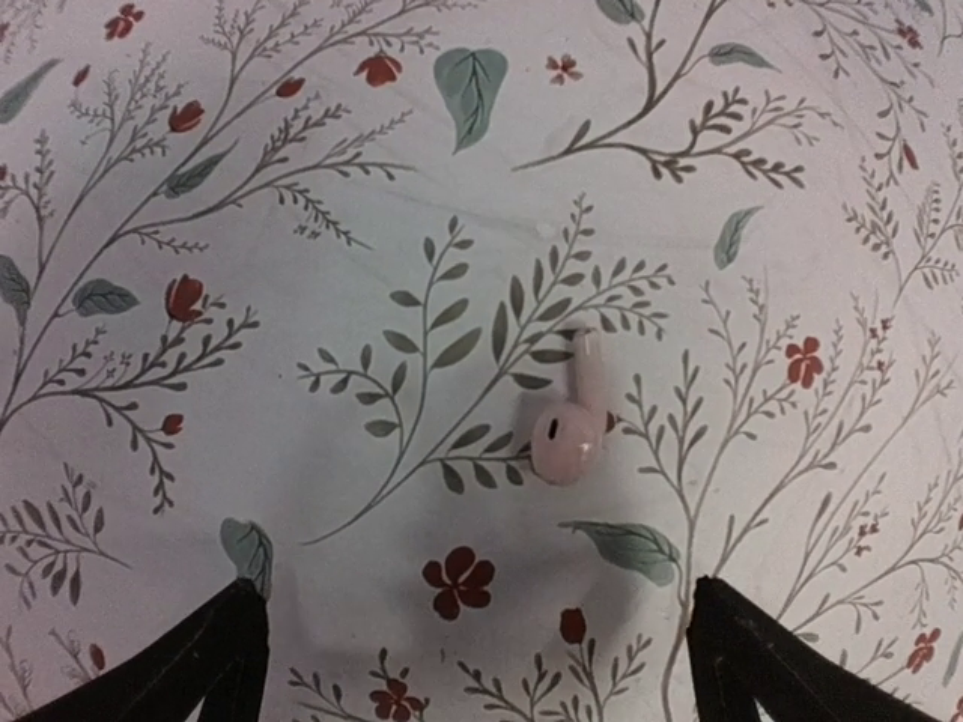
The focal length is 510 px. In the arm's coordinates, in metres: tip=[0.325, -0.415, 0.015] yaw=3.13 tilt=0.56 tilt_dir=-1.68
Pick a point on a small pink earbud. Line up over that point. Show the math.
Small pink earbud: pixel (569, 429)
Going straight down, the gripper lands at: (474, 591)
Gap right in the image ≈ 0.019 m
Gap up in the image ≈ 0.037 m
Image right, in the arm's axes = (cos(yaw), sin(yaw)) = (cos(3.13), sin(3.13)) = (-1.000, 0.012)
Image up, in the arm's axes = (-sin(yaw), cos(yaw)) = (-0.012, -1.000)
Move = gap right × image right + gap up × image up = 0.019 × (-1.000, 0.012) + 0.037 × (-0.012, -1.000) = (-0.019, -0.037) m
Goal = tip + move = (0.325, -0.415) + (-0.019, -0.037) = (0.306, -0.452) m
Distance to move = √((-0.019)² + (-0.037)²) = 0.042 m
Lined up before moving (within 0.02 m)? 0.042 ≥ 0.02, so no
